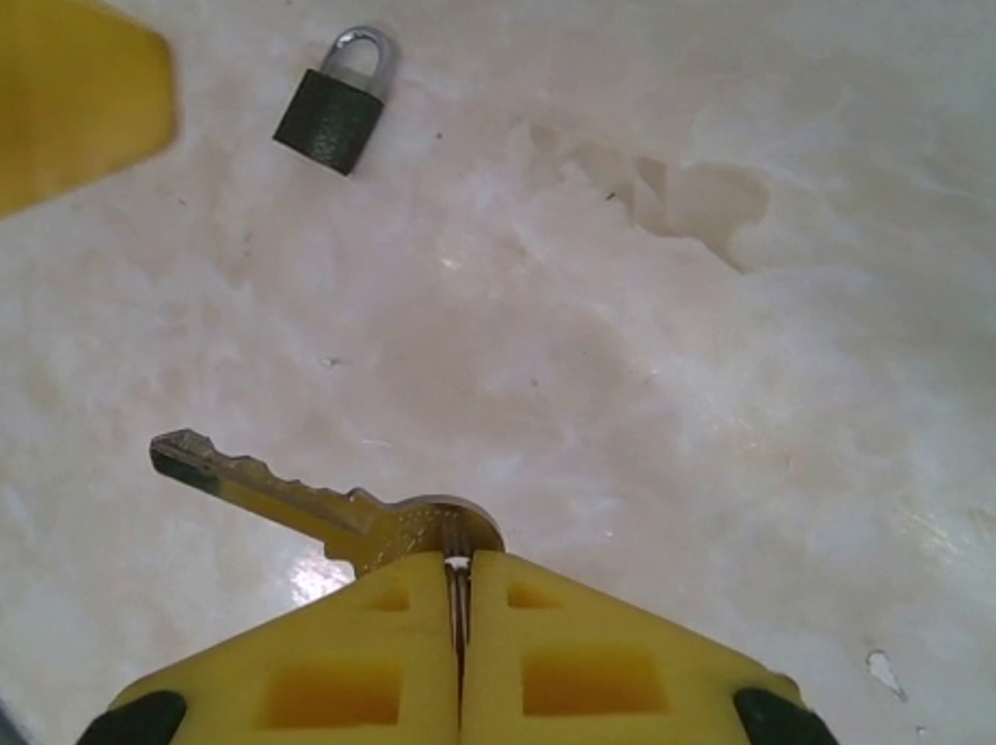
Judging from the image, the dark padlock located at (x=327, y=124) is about 52 mm long.
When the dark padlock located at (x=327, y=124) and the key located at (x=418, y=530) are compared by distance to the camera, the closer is the key.
